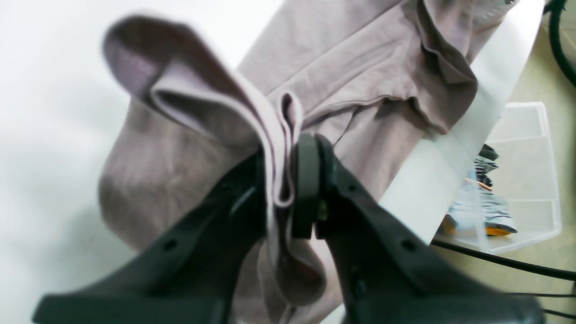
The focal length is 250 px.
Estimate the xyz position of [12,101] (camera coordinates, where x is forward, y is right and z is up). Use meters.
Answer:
(0.186, -0.218, 0.049)

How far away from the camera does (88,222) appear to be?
19.2 cm

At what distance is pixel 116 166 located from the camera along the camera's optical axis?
18.7 cm

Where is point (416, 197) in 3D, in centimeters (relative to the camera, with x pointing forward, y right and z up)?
(24.8, 12.5, -3.3)

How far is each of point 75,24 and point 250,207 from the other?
23.4 cm

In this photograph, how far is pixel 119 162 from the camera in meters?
0.187

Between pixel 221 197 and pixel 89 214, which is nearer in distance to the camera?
pixel 221 197

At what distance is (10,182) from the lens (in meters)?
0.183

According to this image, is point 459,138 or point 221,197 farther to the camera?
point 459,138

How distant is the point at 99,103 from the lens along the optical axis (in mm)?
196

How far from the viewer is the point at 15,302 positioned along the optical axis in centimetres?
17.9

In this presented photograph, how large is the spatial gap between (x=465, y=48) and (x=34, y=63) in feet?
1.236

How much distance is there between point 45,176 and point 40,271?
0.072 metres

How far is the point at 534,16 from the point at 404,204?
0.892 ft

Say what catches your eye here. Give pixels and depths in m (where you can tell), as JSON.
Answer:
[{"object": "clear plastic bin", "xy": [517, 180]}, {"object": "t-shirt", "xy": [359, 67], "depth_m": 0.229}]

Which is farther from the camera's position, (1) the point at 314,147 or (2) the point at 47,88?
(2) the point at 47,88

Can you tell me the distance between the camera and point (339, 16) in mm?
231

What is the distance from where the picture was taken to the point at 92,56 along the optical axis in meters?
0.196
